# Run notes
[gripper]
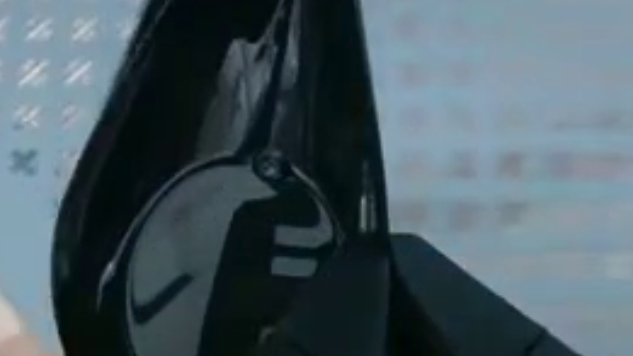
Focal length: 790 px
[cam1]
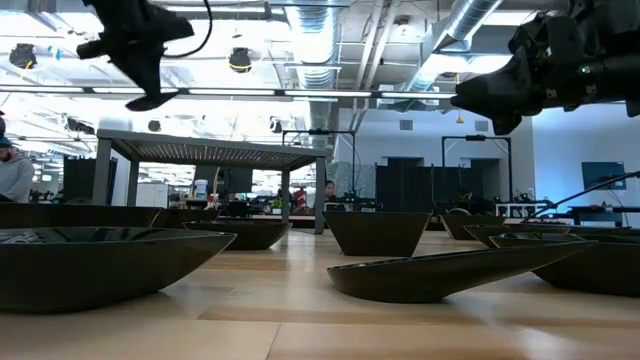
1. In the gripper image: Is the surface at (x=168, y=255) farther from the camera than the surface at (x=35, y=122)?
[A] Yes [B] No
[B] No
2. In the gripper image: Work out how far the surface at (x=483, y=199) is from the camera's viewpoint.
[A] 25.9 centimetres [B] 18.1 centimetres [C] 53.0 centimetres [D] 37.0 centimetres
[B] 18.1 centimetres
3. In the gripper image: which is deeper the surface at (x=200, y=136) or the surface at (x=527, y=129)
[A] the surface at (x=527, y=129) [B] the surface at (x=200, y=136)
[A] the surface at (x=527, y=129)
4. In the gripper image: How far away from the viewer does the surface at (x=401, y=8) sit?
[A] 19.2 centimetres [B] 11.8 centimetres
[A] 19.2 centimetres
